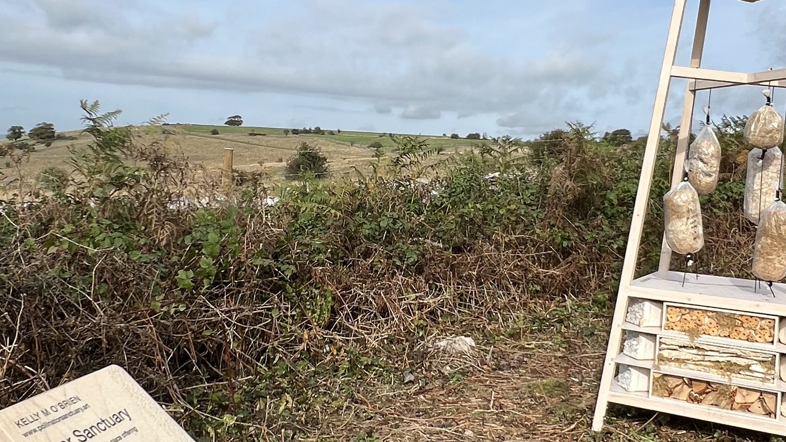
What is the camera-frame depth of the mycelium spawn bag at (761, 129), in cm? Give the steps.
Edge pixels: (767, 103), (767, 149)
Real span across the view ≈ 26.9 cm
Span in pixels = 149 − 103 = 46 px
Focal length ≈ 740 px
Distance = focal length × real span / span in pixels = 740 × 26.9 / 46 = 432.7 cm
